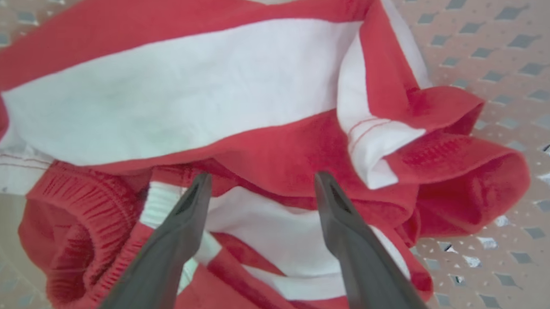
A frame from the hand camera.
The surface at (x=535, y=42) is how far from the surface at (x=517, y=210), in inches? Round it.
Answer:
3
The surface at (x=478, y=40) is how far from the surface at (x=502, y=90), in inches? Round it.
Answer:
1
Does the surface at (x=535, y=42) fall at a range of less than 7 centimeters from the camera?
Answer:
no
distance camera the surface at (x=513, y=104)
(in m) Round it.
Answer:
0.11
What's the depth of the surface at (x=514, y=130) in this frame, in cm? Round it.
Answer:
11
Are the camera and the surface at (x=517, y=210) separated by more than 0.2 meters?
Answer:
no
